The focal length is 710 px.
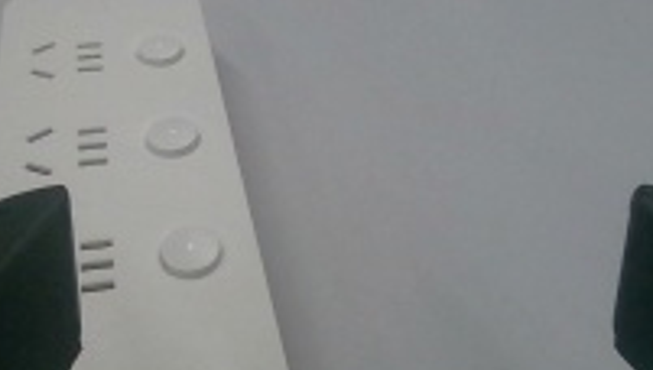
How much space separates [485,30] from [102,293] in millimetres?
217

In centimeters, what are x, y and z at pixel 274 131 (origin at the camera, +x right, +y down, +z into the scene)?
(-1.9, -1.9, 25.2)

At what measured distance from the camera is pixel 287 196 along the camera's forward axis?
0.230m

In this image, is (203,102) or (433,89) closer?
(203,102)

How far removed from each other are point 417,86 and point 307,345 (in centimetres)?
12.7

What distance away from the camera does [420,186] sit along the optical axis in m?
0.241

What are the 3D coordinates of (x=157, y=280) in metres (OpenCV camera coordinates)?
(-0.040, 0.022, 0.163)

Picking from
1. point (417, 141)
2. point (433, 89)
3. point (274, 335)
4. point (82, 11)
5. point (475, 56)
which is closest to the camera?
point (274, 335)

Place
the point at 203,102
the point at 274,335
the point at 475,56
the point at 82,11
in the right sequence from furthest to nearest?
1. the point at 475,56
2. the point at 82,11
3. the point at 203,102
4. the point at 274,335

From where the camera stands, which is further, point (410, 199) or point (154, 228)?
point (410, 199)

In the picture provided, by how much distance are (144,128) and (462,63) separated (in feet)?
0.486

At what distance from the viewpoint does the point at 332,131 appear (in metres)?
0.255

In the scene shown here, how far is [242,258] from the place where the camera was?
171 mm

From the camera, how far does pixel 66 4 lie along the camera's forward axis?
0.238m

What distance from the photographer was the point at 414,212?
0.761ft

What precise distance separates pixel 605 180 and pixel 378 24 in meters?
0.115

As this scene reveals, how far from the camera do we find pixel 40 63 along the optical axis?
0.214 metres

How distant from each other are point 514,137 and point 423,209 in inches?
2.16

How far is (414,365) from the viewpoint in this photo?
0.632ft

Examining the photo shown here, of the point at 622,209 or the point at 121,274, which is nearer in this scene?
the point at 121,274

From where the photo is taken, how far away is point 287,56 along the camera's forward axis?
0.284 metres

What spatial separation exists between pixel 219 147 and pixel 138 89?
3.5 cm

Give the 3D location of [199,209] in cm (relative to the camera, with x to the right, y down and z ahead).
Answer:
(-3.3, 0.6, 18.0)
